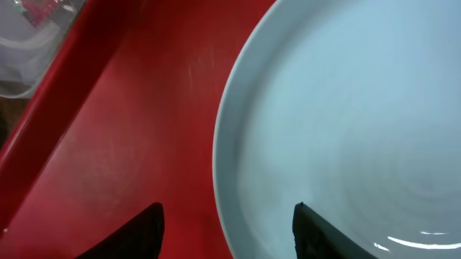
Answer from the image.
1. vertical offset of the plate at (346, 129) from the tool axis in the tool frame?
You need 25 mm up.
2. the depth at the plate at (346, 129)?
Estimated at 111 mm.
3. Q: in the gripper's frame, how should the end effector translate to align with the tray at (130, 144)?
56 mm to the left and 8 mm up, roughly.
4. Sideways adjustment for the plate at (346, 129)?
Roughly 56 mm to the right.
